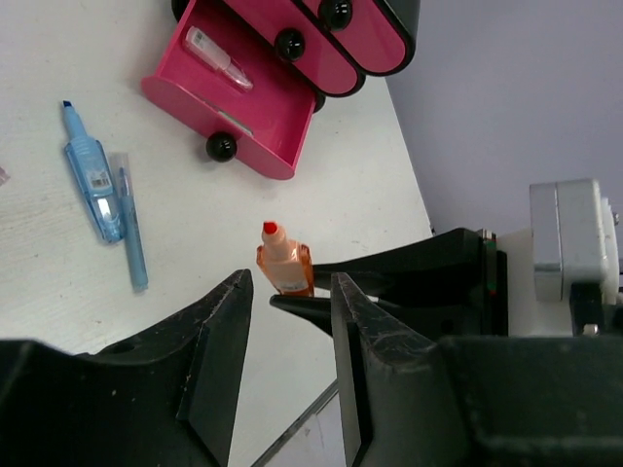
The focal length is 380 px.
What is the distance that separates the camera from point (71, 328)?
28.9 cm

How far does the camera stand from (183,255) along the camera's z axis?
0.362 metres

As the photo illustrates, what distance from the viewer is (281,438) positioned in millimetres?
416

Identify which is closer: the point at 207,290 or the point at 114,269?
the point at 114,269

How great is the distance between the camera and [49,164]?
292 millimetres

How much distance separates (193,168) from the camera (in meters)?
0.382

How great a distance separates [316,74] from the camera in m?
0.413

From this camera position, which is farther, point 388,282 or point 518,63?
point 518,63

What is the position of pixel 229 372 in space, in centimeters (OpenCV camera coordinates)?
(-1.9, 3.5, 9.8)

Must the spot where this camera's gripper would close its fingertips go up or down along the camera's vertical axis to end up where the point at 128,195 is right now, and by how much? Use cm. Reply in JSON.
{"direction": "up", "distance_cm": 5.3}

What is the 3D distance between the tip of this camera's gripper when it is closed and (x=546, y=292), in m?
0.103

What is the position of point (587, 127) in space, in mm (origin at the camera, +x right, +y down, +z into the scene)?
(433, -167, 577)

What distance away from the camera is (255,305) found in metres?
0.415

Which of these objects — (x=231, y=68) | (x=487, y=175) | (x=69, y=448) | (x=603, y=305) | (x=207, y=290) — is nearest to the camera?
(x=69, y=448)

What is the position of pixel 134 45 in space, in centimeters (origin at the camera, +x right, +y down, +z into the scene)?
(-15.9, -18.0, 35.4)

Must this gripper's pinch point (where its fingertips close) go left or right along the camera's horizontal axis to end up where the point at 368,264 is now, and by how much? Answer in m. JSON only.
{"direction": "right", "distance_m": 0.043}

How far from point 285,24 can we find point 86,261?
0.276 meters

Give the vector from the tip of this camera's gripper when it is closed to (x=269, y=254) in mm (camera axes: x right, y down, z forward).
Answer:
(-11, -9, 31)

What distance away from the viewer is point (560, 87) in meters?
0.579

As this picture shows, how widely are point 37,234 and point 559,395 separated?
1.092 feet

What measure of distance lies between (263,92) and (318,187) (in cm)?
14.0

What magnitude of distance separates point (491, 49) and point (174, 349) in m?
0.715

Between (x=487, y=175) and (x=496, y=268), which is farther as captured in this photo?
(x=487, y=175)

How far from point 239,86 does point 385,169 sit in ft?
1.036

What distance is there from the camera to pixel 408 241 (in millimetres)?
667

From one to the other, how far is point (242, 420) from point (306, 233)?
224 mm

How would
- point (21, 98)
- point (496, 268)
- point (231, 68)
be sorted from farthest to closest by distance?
point (231, 68) > point (21, 98) > point (496, 268)
